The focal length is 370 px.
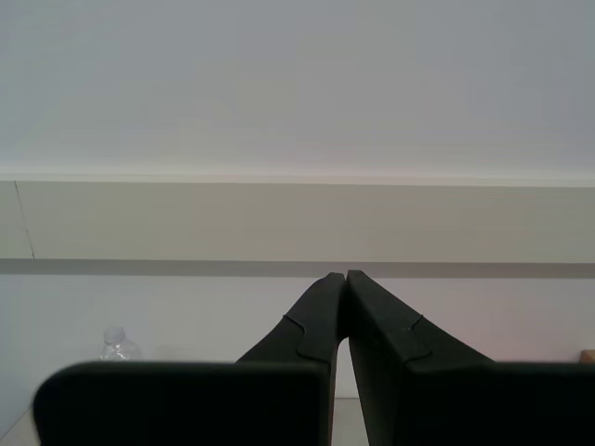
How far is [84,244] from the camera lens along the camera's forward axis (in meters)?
0.471

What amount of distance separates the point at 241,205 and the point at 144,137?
0.142m

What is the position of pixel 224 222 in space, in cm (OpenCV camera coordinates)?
(-10.2, -0.5, 46.2)

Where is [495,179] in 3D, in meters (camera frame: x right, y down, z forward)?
(0.239, -0.058, 0.455)

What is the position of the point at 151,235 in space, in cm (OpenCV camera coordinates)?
(-19.7, 1.2, 46.6)

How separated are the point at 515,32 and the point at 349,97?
0.197 meters

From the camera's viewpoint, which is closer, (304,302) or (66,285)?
(304,302)

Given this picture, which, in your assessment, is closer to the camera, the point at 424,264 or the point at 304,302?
the point at 304,302

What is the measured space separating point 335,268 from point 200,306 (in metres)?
0.203

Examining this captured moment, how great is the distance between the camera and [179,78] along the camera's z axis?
0.417 meters

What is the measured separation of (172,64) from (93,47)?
0.089 meters

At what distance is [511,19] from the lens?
399 mm

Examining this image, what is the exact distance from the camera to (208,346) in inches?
21.75

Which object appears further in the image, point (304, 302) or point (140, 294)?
point (140, 294)

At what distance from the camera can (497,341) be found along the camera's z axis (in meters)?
0.548

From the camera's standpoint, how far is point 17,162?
1.465 ft

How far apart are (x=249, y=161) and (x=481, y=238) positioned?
312 millimetres

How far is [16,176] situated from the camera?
0.446m

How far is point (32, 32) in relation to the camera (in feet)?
1.313

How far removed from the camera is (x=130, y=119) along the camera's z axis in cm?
43.1

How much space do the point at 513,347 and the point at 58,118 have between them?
2.298ft
